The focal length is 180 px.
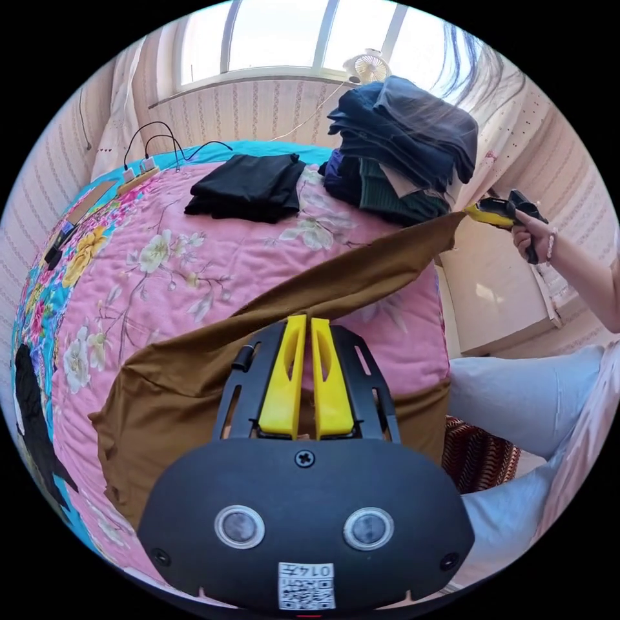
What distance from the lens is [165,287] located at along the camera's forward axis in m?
0.25

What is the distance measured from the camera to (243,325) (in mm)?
236

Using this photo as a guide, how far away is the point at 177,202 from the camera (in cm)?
32.4

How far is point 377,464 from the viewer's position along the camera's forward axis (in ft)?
0.14

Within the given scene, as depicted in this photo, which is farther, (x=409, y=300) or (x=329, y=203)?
(x=329, y=203)

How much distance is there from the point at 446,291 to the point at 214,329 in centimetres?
170.7

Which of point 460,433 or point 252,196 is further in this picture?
point 460,433

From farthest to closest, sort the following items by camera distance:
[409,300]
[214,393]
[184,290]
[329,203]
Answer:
[329,203]
[409,300]
[184,290]
[214,393]

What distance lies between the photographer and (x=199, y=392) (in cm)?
19.9

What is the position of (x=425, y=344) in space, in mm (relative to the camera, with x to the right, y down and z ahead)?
(195, 49, 281)

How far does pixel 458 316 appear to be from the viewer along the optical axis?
3.970ft

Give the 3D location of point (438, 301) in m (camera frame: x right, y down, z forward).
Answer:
(0.269, -0.032, 0.337)

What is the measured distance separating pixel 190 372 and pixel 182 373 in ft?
0.05

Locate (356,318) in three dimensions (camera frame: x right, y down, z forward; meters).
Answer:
(0.066, 0.003, 0.275)

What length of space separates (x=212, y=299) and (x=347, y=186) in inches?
15.36

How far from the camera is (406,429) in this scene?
0.23 meters

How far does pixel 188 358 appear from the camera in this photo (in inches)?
8.42

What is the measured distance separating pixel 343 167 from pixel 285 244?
258mm

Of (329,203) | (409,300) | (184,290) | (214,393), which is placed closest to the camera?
(214,393)

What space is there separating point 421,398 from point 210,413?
315 mm

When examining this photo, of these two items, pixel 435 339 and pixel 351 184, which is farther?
pixel 351 184

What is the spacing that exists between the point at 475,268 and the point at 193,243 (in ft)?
5.64

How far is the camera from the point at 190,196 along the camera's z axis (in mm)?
341
